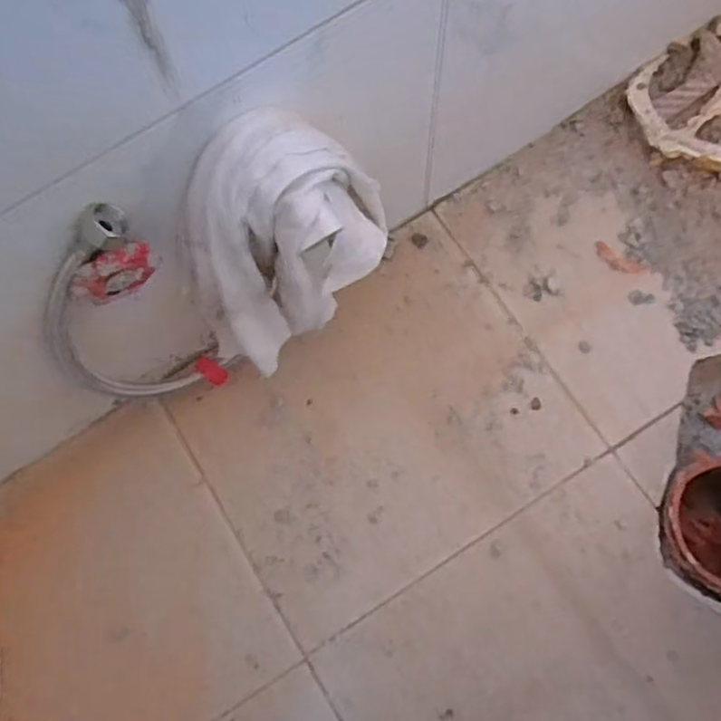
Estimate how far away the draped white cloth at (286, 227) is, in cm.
42.7
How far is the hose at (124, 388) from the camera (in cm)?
48.0
